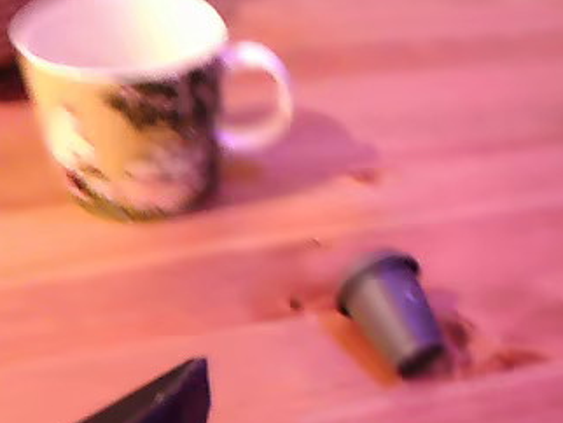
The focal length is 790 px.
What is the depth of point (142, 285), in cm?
32.0
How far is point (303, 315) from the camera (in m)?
0.315
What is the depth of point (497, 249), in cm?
35.7
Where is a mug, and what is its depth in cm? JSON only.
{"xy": [154, 135], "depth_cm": 32.1}
